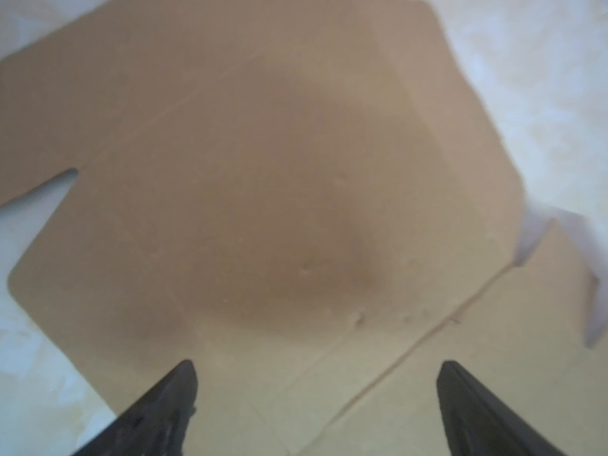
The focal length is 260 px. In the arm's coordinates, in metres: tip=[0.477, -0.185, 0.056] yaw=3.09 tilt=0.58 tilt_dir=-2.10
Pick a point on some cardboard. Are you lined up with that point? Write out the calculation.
Cardboard: pixel (281, 233)
Going straight down, the gripper lands at: (290, 337)
Gap right in the image ≈ -0.006 m
Gap up in the image ≈ 0.051 m
Image right, in the arm's axes = (cos(yaw), sin(yaw)) = (cos(3.09), sin(3.09)) = (-0.999, 0.052)
Image up, in the arm's axes = (-sin(yaw), cos(yaw)) = (-0.052, -0.999)
Move = gap right × image right + gap up × image up = -0.006 × (-0.999, 0.052) + 0.051 × (-0.052, -0.999) = (0.003, -0.051) m
Target = tip + move = (0.477, -0.185) + (0.003, -0.051) = (0.480, -0.236) m
Length of the move = √(0.003² + (-0.051)²) = 0.051 m
Lined up (within 0.02 m)? 0.051 ≥ 0.02, so no
